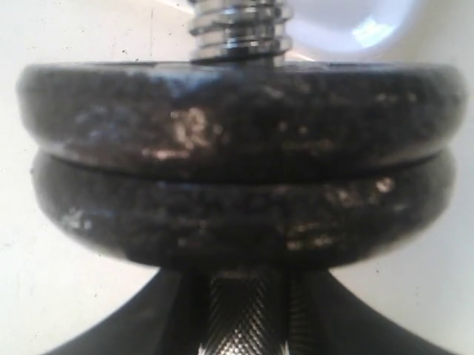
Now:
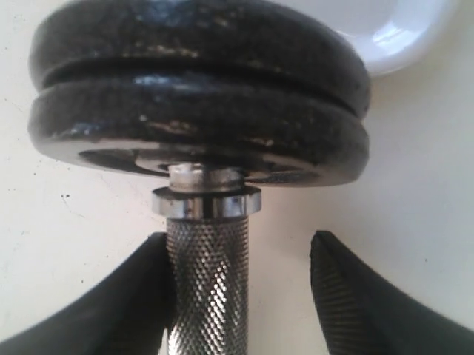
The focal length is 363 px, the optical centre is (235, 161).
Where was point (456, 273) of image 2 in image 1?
[430, 243]
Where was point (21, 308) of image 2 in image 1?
[53, 283]
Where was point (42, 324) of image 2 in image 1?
on the gripper
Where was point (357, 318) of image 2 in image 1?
on the gripper
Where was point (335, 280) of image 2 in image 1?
on the gripper
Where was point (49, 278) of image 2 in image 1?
[79, 256]
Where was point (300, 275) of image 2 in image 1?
hidden
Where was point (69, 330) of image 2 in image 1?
on the gripper
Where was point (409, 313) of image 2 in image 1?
on the gripper
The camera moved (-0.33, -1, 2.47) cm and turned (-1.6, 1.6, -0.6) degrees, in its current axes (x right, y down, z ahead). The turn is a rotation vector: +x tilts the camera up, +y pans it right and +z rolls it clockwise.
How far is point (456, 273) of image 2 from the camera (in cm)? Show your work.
In image 1: (430, 243)
Lens distortion: small
Corrected for the turn = (430, 243) rotated by (1.6, -1.6, 0.6) degrees = (415, 233)
Shift in x = 415 − 456 = -41 px
Pixels from centre = 415 − 235 = 180 px
Depth = (focal length × move right − pixels from centre × move ahead) ÷ shift = (363 × (-0.33) − 180 × 2.47) ÷ (-41) = (-119.79 − 444.6) ÷ (-41) = -564.39 ÷ (-41) = 13.8 cm
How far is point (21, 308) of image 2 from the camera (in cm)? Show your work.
In image 1: (53, 283)
Lens distortion: small
Corrected for the turn = (53, 283) rotated by (1.6, -1.6, 0.6) degrees = (41, 272)
Shift in y = 272 − 308 = -36 px
Pixels from centre = 272 − 161 = 111 px
Depth = (focal length × move down − pixels from centre × move ahead) ÷ shift = (363 × (-1) − 111 × 2.47) ÷ (-36) = (-363 − 274.17) ÷ (-36) = -637.17 ÷ (-36) = 17.7 cm
